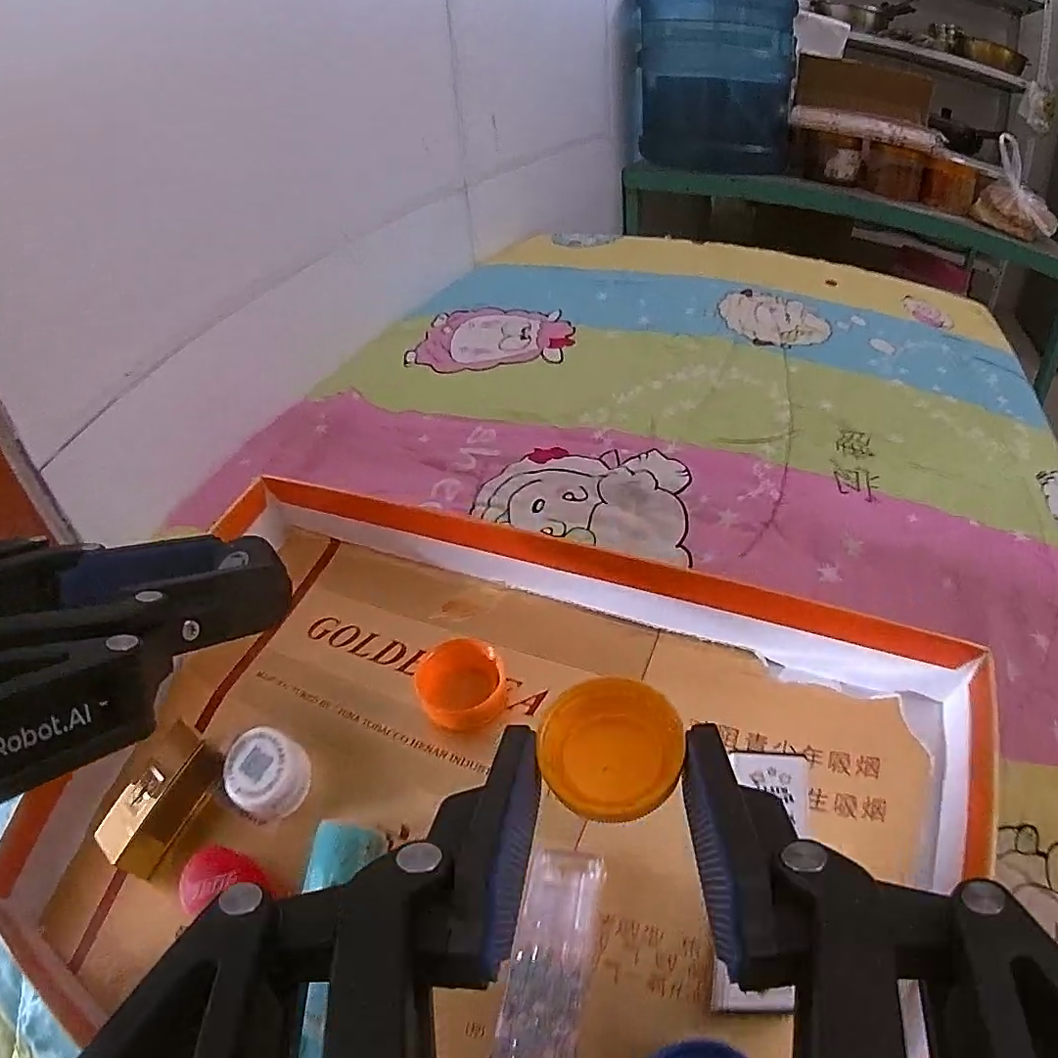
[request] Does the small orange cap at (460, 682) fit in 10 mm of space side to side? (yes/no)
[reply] No.
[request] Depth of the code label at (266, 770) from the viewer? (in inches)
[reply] 6.4 in.
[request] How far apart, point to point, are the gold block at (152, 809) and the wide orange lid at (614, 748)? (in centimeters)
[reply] 16.1 cm.
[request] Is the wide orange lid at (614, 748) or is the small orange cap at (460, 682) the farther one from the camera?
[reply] The small orange cap.
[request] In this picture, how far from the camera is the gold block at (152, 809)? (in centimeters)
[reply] 14.6 cm.
